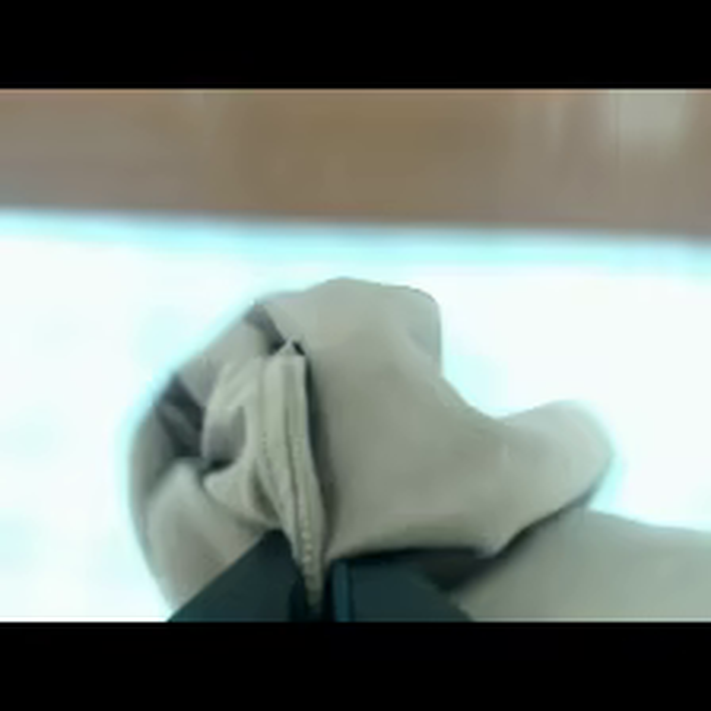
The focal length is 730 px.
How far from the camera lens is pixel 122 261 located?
1.916 feet

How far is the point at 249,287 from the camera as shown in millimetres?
570

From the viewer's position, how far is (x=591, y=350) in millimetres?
530

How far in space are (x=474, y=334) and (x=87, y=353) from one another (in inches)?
11.58

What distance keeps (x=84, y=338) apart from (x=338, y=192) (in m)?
0.232

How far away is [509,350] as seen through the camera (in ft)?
1.757

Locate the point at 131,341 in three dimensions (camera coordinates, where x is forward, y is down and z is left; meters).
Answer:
(0.556, -0.041, 0.135)

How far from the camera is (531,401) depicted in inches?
20.46

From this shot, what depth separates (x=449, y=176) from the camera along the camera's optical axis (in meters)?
0.571

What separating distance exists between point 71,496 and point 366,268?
282mm

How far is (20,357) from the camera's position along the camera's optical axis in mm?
564

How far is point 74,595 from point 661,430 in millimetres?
426

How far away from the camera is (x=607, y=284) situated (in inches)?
21.45

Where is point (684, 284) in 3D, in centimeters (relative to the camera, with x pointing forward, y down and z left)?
(53.9, -8.2, -27.7)

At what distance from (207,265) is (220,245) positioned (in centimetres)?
1.9

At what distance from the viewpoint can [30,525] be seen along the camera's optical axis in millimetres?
529

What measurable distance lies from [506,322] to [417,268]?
3.15 inches

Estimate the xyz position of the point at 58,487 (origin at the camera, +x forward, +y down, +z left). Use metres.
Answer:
(0.536, 0.068, 0.184)
